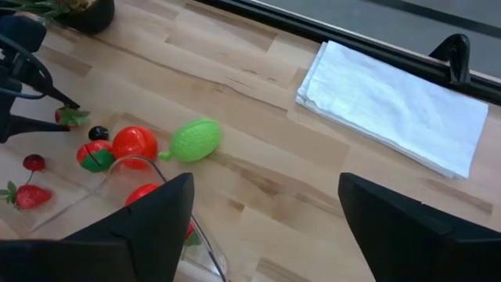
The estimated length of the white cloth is 24.0 cm.
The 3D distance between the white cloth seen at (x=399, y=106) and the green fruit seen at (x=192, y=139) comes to 28.4 cm.
